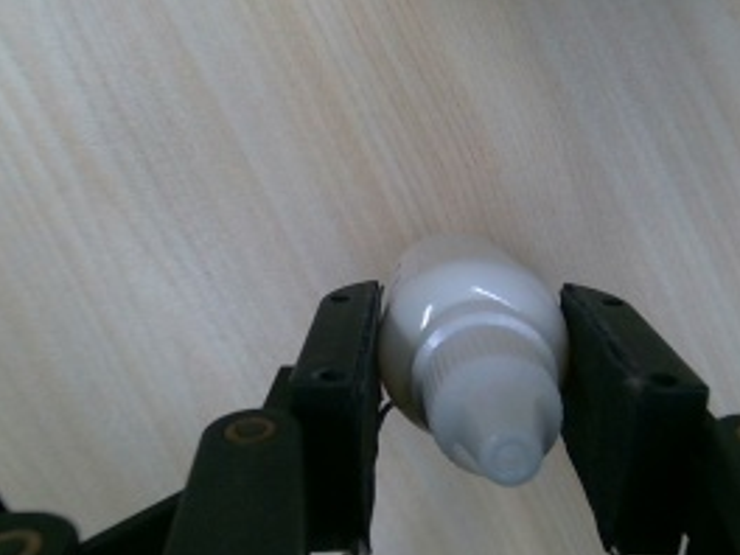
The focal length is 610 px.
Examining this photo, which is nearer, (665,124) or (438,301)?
(438,301)

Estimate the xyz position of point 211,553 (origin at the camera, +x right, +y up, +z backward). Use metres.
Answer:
(-0.014, -0.024, -0.053)

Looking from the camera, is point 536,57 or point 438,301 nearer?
point 438,301

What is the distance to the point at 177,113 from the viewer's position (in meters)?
0.160

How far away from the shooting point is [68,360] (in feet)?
0.561

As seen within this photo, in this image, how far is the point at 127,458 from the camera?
0.576 feet

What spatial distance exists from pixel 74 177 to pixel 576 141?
0.132 metres

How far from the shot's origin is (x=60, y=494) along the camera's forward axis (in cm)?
17.7

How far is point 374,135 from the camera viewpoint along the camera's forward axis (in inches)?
6.30

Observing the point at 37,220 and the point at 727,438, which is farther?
the point at 37,220

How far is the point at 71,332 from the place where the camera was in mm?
170

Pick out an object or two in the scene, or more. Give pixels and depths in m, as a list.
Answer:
- small white plastic dropper bottle (472, 371): 0.076 m

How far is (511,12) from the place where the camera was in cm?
15.4

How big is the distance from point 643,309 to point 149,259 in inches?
5.38

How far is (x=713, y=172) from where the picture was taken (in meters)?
0.161

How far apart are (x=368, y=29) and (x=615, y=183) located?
0.077 metres

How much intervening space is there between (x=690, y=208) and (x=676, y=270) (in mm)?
17

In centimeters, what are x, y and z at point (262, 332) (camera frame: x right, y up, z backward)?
(-2.9, -1.5, -16.9)
